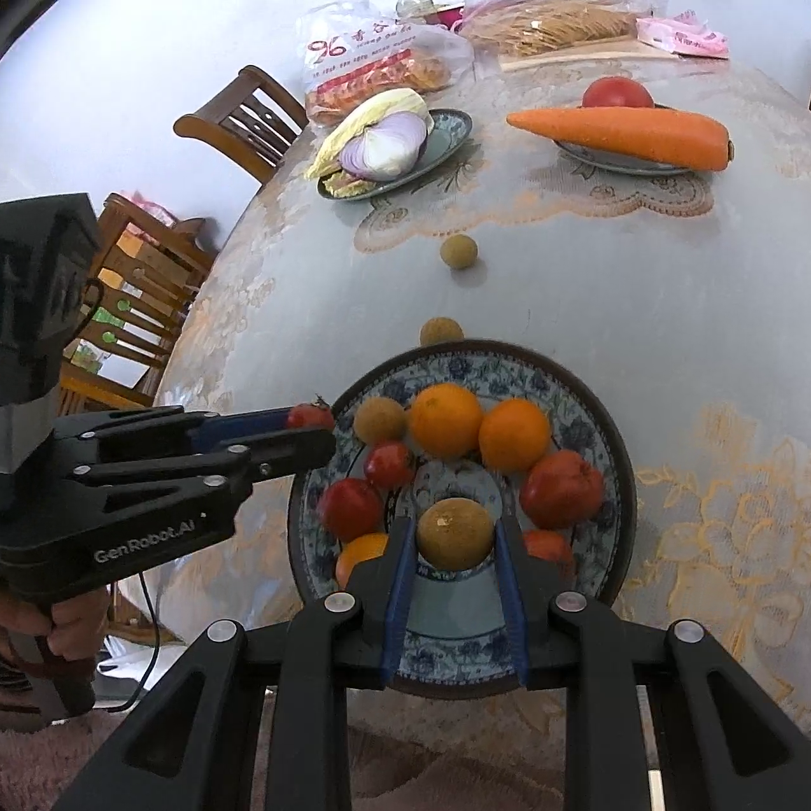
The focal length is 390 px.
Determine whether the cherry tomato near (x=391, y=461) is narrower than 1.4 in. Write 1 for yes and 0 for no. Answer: 1
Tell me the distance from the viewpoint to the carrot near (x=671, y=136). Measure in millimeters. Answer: ~180 mm
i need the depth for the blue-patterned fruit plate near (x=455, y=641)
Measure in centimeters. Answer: ~16.2 cm
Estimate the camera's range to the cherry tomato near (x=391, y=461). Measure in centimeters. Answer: ~18.7 cm
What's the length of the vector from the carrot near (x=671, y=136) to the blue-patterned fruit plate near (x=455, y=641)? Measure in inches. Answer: ~13.0 in
